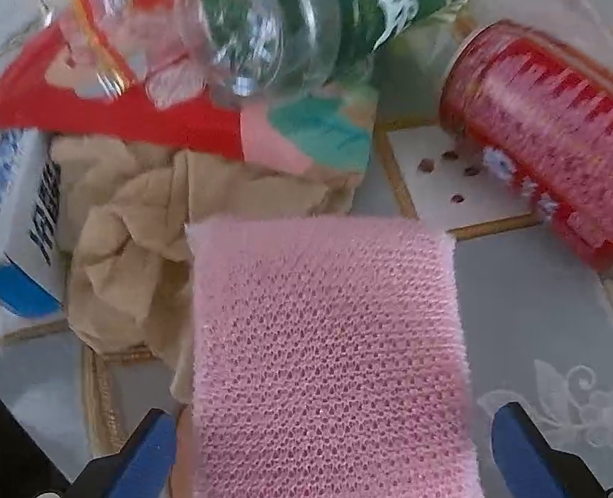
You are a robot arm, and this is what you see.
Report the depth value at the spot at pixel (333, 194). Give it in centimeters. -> 17.3 cm
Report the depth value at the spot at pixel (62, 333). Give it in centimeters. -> 16.6 cm
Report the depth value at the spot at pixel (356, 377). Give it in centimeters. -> 11.4 cm
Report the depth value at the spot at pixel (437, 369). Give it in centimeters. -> 11.3 cm
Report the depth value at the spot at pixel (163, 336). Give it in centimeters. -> 15.5 cm
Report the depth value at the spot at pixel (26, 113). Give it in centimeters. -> 16.7 cm
